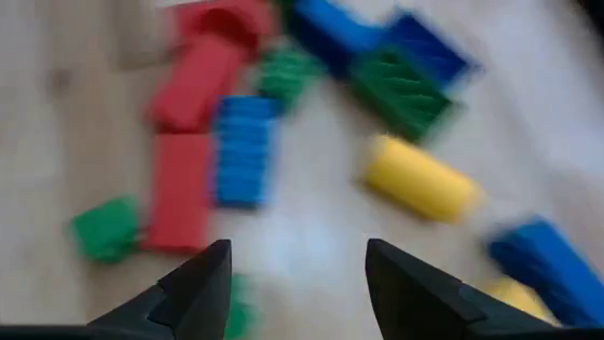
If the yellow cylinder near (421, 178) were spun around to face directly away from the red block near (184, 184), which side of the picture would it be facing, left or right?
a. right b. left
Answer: a
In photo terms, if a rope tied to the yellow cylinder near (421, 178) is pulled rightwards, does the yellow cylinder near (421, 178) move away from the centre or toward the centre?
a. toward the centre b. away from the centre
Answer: b
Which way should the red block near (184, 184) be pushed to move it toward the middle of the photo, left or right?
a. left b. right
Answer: b
